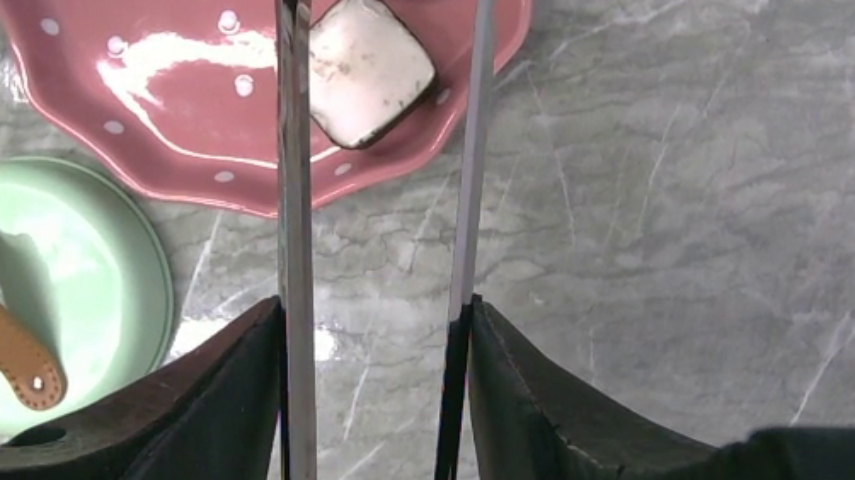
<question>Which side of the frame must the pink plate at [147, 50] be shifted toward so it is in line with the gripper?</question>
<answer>right</answer>
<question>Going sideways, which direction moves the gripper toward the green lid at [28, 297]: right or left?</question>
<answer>left</answer>
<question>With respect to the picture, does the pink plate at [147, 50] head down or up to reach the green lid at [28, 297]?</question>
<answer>down</answer>
